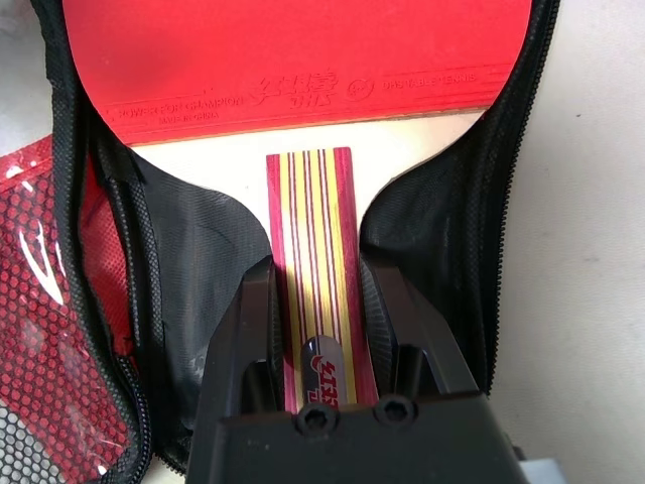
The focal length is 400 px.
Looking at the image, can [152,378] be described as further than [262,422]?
Yes

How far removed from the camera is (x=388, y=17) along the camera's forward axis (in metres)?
0.12

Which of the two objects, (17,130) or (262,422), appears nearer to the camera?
(262,422)

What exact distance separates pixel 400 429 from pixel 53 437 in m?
0.14

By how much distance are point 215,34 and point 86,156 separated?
0.209ft

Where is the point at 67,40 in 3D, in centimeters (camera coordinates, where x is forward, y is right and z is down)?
(13.5, -8.7, -6.9)

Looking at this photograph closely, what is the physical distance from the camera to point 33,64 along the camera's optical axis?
14.8 centimetres

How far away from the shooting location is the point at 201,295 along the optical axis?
14.6 centimetres

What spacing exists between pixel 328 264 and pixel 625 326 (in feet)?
0.33

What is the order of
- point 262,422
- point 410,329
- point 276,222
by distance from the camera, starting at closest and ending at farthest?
1. point 262,422
2. point 410,329
3. point 276,222

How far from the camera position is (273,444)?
6.1 cm

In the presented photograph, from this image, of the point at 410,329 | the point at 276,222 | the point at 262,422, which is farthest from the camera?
the point at 276,222

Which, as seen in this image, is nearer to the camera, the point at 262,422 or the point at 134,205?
the point at 262,422

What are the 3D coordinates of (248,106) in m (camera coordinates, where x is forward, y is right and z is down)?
(0.125, -0.022, -0.043)

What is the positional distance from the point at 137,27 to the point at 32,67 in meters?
0.06

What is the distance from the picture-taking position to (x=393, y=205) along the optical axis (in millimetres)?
129

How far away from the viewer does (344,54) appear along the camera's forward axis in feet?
0.40

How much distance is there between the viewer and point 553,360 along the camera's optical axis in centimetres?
13.2

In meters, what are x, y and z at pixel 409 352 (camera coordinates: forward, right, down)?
(0.087, 0.020, 0.024)

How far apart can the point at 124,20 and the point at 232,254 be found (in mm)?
84

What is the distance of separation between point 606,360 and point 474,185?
0.07 metres

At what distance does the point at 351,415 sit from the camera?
0.07 meters

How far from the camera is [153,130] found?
12.7 centimetres
